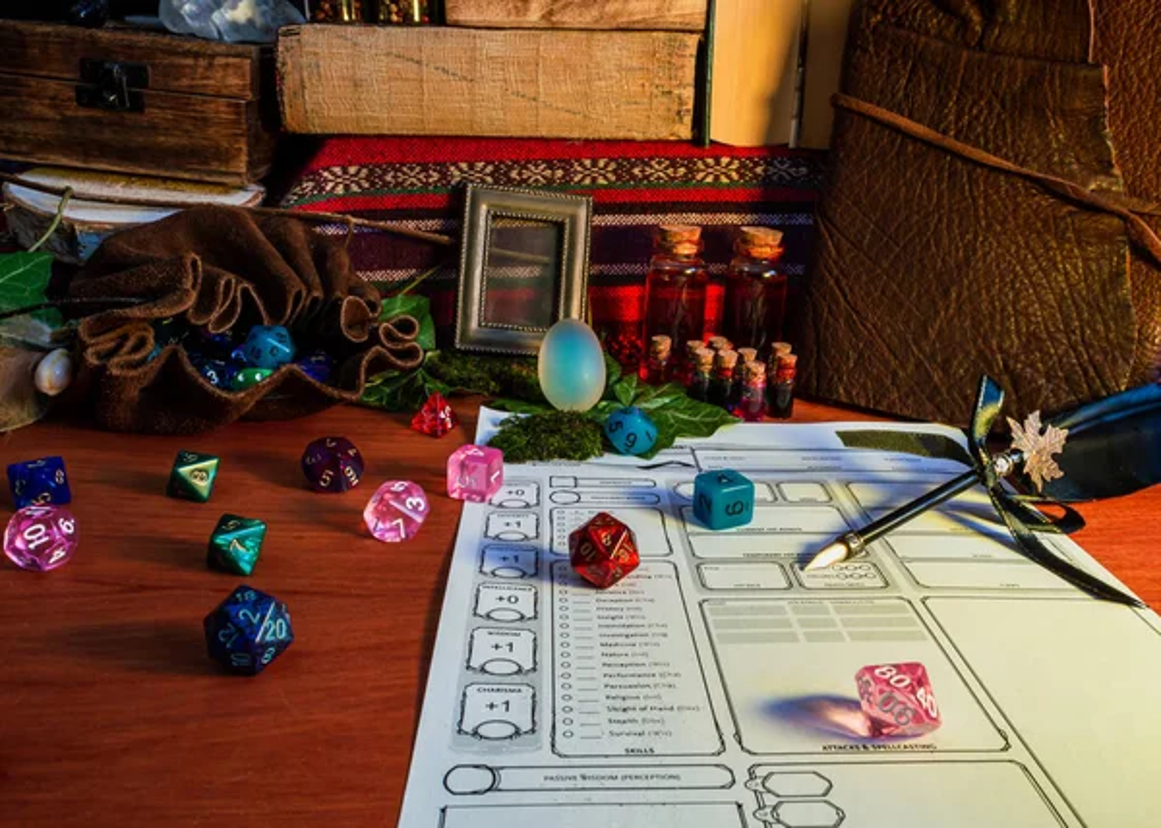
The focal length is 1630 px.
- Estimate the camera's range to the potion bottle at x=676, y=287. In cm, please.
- 70.2 cm
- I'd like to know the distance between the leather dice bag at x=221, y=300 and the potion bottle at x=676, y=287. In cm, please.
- 19.3 cm
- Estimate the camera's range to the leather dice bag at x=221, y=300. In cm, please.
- 63.6 cm
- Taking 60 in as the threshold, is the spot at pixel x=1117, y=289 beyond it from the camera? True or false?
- false
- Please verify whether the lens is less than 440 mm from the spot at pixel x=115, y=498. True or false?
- false
